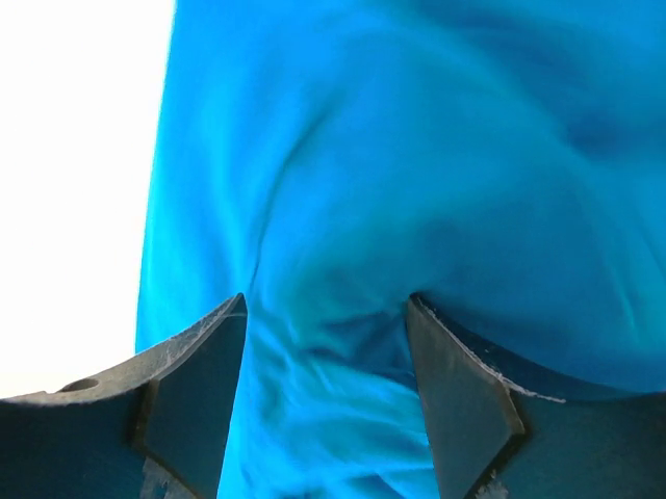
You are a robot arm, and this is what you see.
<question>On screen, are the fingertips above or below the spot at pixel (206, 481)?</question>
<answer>Above</answer>
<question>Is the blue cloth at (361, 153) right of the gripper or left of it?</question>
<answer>Right</answer>
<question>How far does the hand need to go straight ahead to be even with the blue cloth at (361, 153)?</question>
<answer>3.0 centimeters</answer>
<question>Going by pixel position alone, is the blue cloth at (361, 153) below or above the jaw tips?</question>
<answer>Above</answer>
